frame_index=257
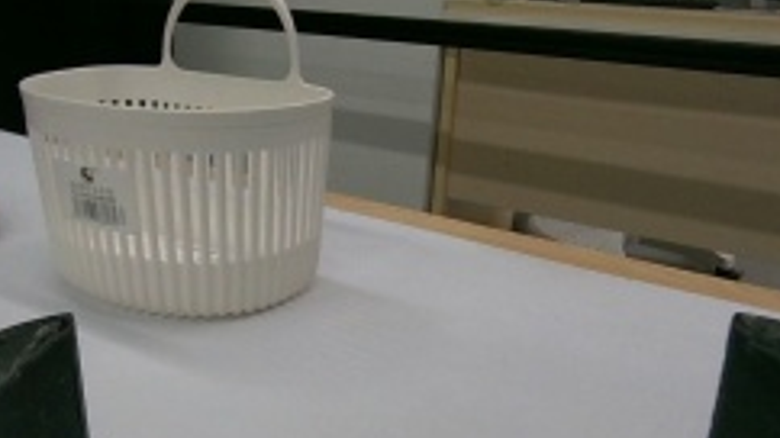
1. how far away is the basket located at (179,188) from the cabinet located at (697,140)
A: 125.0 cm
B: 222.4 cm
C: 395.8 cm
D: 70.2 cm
A
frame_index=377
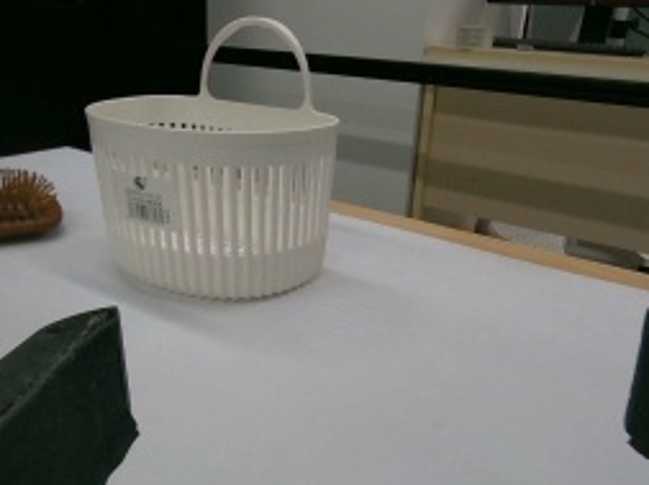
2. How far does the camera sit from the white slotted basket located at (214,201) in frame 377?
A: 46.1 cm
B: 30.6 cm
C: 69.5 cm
B
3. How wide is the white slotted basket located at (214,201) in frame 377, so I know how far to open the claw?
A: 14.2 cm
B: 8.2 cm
A
